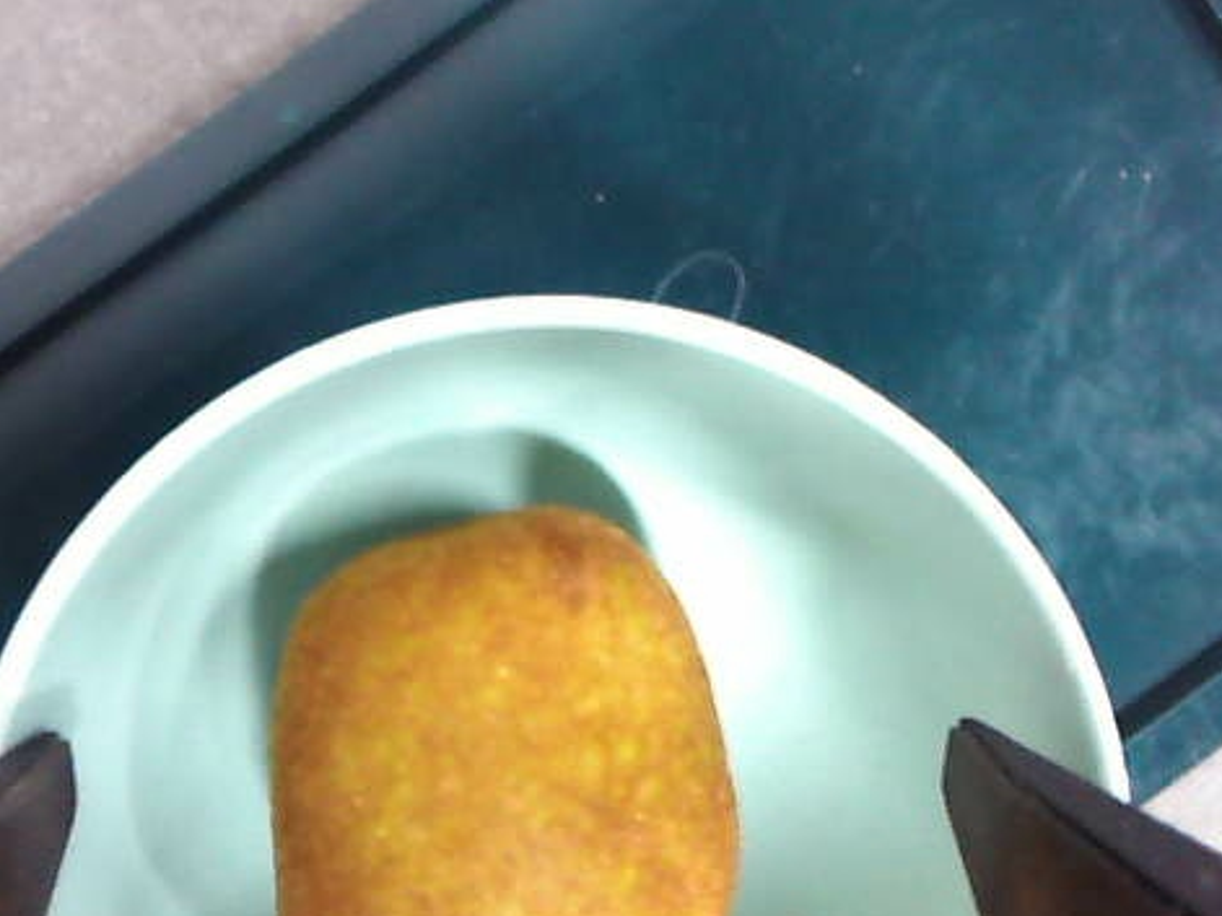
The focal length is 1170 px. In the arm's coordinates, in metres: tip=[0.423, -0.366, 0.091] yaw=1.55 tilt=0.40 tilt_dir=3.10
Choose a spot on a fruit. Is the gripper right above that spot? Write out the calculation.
Fruit: pixel (502, 743)
Where the gripper would land: (523, 746)
Gap right in the picture ≈ -0.002 m
Gap up in the picture ≈ 0.001 m
Picture right, in the arm's axes = (cos(yaw), sin(yaw)) = (cos(1.55), sin(1.55)) = (0.021, 1.000)
Picture up, in the arm's axes = (-sin(yaw), cos(yaw)) = (-1.000, 0.021)
Move = gap right × picture right + gap up × picture up = -0.002 × (0.021, 1.000) + 0.001 × (-1.000, 0.021) = (-0.001, -0.002) m
Target = tip + move = (0.423, -0.366) + (-0.001, -0.002) = (0.422, -0.368) m
Length of the move = √((-0.001)² + (-0.002)²) = 0.002 m
Lined up (within 0.02 m)? 0.002 < 0.02, so yes
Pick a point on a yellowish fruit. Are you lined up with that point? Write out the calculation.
Yellowish fruit: pixel (502, 800)
Where the gripper would land: (523, 746)
Gap right in the picture ≈ -0.003 m
Gap up in the picture ≈ -0.005 m
Picture right, in the arm's axes = (cos(yaw), sin(yaw)) = (cos(1.55), sin(1.55)) = (0.021, 1.000)
Picture up, in the arm's axes = (-sin(yaw), cos(yaw)) = (-1.000, 0.021)
Move = gap right × picture right + gap up × picture up = -0.003 × (0.021, 1.000) + (-0.005) × (-1.000, 0.021) = (0.005, -0.003) m
Target = tip + move = (0.423, -0.366) + (0.005, -0.003) = (0.428, -0.369) m
Length of the move = √(0.005² + (-0.003)²) = 0.006 m
Lined up (within 0.02 m)? 0.006 < 0.02, so yes
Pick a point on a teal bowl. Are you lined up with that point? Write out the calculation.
Teal bowl: pixel (860, 556)
Where the gripper would land: (523, 746)
Gap right in the picture ≈ 0.046 m
Gap up in the picture ≈ 0.020 m
Picture right, in the arm's axes = (cos(yaw), sin(yaw)) = (cos(1.55), sin(1.55)) = (0.021, 1.000)
Picture up, in the arm's axes = (-sin(yaw), cos(yaw)) = (-1.000, 0.021)
Move = gap right × picture right + gap up × picture up = 0.046 × (0.021, 1.000) + 0.020 × (-1.000, 0.021) = (-0.019, 0.046) m
Target = tip + move = (0.423, -0.366) + (-0.019, 0.046) = (0.404, -0.320) m
Length of the move = √((-0.019)² + 0.046²) = 0.050 m
Lined up (within 0.02 m)? 0.050 ≥ 0.02, so no
